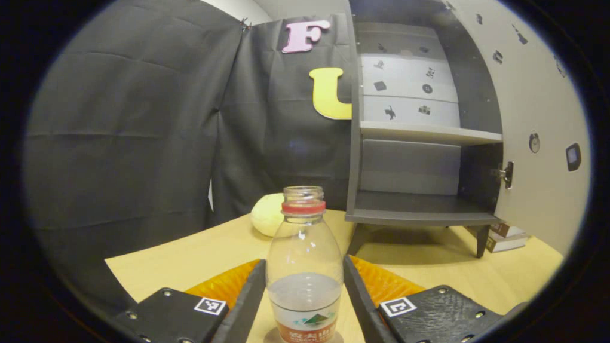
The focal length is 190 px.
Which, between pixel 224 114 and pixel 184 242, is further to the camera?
pixel 224 114

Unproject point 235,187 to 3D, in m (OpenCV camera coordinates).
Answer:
(-0.398, 0.105, 1.033)

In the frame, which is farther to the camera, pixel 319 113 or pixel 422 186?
pixel 319 113

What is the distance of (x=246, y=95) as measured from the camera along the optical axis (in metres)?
0.95

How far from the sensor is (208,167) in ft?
3.13

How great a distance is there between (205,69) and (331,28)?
80.8 centimetres

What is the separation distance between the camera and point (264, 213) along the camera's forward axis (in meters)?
0.54

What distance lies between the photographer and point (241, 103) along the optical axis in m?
0.96

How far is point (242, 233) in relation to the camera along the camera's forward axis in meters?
0.57

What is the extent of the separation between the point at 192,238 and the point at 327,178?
24.94 inches

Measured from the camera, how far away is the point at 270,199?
1.922 ft

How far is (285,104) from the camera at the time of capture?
2.985ft

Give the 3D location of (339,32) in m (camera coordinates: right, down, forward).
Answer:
(0.206, -0.941, 0.842)

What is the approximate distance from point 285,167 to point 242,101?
49.1 centimetres

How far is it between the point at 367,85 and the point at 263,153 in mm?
623

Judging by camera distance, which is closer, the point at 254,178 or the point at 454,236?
the point at 454,236

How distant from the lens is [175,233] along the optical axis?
2.459ft
